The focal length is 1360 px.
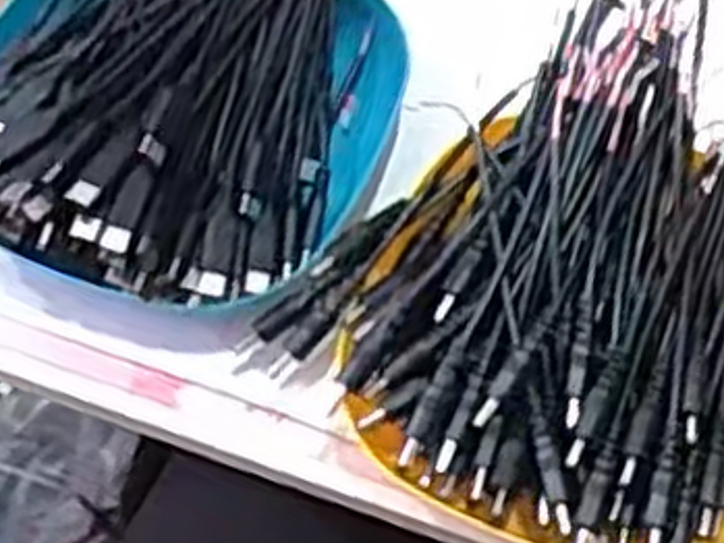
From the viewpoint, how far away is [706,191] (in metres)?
0.412

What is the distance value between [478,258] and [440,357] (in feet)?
0.106

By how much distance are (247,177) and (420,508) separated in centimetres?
11.6

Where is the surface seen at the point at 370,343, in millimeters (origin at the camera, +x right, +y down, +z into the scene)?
(3, 20, 395)

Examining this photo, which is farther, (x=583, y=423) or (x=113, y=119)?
(x=113, y=119)

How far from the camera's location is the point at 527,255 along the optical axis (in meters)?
0.396

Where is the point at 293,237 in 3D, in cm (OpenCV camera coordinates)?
(-2.1, -1.1, 43.7)

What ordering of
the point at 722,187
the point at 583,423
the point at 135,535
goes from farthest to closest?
1. the point at 135,535
2. the point at 722,187
3. the point at 583,423

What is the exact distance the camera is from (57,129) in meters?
0.420

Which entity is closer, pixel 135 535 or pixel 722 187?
pixel 722 187

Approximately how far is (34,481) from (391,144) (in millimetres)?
297

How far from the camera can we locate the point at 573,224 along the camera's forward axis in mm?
401

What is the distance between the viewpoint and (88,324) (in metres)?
0.449

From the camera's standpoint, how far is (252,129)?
1.445 ft

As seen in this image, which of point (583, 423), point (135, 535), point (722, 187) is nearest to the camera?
point (583, 423)

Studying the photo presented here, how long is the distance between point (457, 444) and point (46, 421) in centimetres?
33.8

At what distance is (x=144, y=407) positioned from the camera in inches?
17.07

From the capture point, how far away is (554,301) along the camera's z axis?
39.2 centimetres

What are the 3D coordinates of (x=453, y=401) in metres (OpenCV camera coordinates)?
(0.026, 0.036, 0.383)

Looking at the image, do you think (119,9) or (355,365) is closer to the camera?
(355,365)

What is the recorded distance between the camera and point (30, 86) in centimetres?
43.6

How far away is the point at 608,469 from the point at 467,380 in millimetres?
47

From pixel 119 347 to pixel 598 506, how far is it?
165 mm
